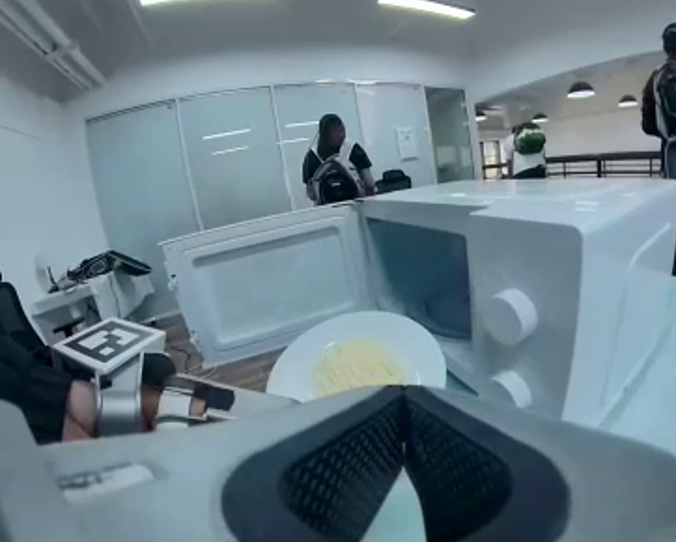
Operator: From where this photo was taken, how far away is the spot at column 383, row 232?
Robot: 21.0 inches
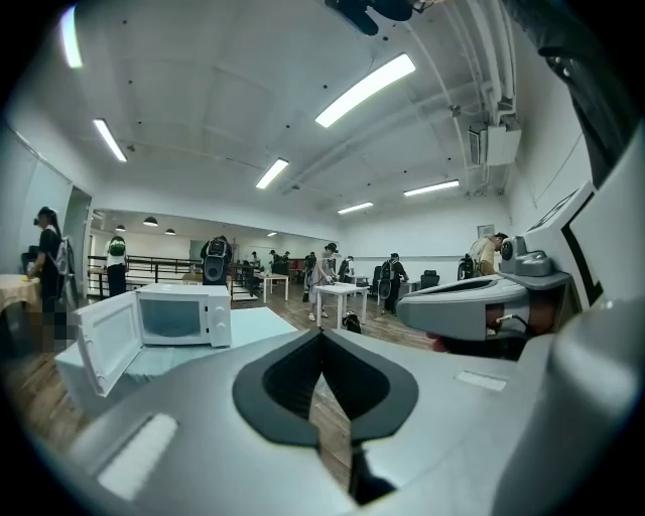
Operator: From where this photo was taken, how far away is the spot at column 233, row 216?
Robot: 150.4 inches
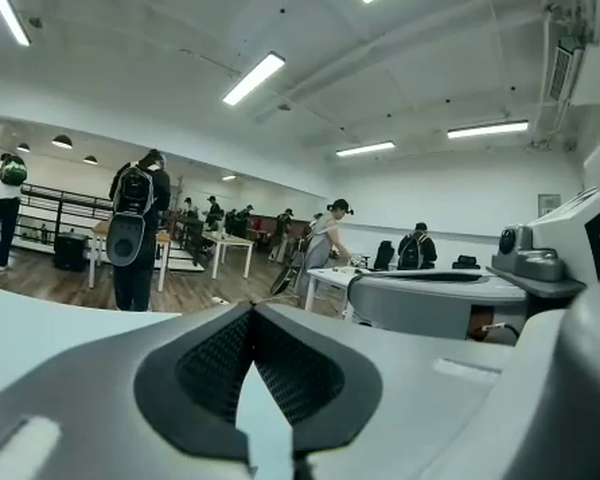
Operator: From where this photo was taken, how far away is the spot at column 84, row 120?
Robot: 66.4 inches
